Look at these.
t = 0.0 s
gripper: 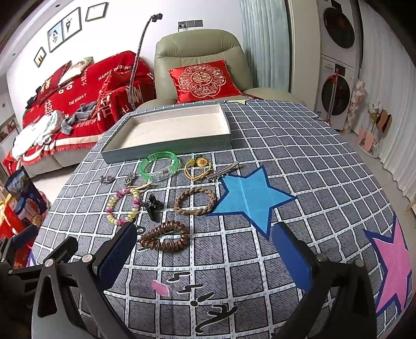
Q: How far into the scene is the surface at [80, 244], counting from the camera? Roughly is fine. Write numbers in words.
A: One hundred eighty-two millimetres
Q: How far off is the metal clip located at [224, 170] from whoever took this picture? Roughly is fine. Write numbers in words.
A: Two hundred seventy millimetres
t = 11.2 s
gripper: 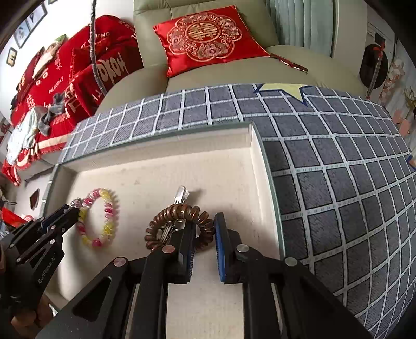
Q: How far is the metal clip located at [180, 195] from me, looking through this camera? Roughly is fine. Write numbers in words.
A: One hundred thirty-nine millimetres
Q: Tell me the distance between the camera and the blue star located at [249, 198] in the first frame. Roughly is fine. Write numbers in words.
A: Two hundred twenty-five millimetres
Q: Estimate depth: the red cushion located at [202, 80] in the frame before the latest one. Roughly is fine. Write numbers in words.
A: Eight hundred ninety-two millimetres
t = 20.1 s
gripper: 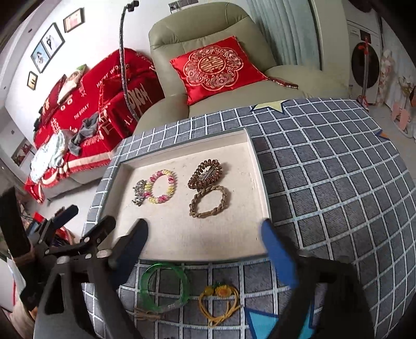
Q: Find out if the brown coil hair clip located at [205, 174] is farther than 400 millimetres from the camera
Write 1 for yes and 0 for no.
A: 0
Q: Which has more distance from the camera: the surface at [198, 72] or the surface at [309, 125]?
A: The surface at [198, 72]
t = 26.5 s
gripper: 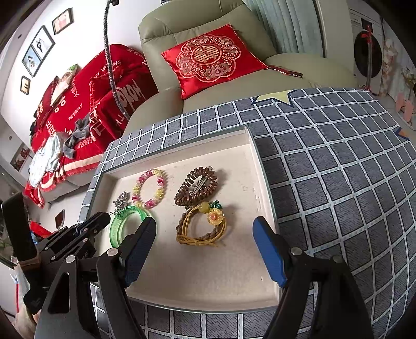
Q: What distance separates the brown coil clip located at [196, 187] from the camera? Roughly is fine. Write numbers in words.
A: Two hundred one millimetres
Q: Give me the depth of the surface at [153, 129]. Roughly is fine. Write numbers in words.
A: Three hundred fifty-nine millimetres
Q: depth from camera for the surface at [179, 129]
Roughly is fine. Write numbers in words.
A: Three hundred twenty-one millimetres
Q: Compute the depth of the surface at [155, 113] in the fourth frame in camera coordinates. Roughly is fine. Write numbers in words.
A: Five hundred fifty-eight millimetres
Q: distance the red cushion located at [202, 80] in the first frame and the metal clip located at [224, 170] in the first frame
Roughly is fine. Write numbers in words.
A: Eight hundred seventy millimetres
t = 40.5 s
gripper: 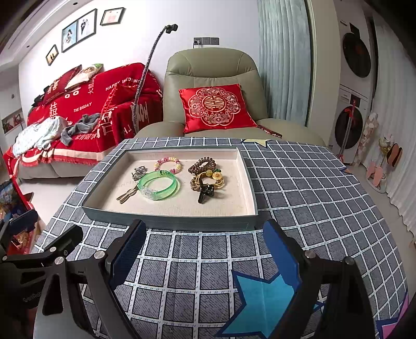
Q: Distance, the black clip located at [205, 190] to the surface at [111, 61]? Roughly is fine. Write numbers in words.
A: One thousand nine hundred eighty millimetres
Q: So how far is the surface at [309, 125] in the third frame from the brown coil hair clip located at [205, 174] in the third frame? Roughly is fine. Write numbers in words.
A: Two hundred thirty-seven millimetres
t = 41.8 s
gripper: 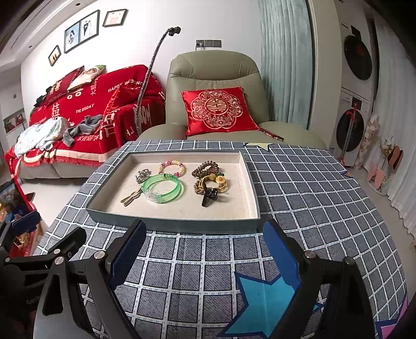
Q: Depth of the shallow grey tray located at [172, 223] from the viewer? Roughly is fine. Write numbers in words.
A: Two hundred fifteen millimetres
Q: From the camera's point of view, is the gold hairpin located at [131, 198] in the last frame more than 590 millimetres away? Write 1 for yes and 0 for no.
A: 0
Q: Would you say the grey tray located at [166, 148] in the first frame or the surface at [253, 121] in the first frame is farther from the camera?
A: The surface at [253, 121] in the first frame
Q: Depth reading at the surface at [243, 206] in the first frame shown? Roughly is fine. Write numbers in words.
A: Two hundred eighteen millimetres
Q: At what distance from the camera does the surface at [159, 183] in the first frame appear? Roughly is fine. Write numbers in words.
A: Two hundred sixty-six millimetres
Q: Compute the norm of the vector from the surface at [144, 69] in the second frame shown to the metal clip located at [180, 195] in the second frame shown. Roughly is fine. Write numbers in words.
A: Six hundred ninety-five millimetres
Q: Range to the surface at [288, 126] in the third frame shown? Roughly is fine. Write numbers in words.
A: Two hundred eighty-two millimetres
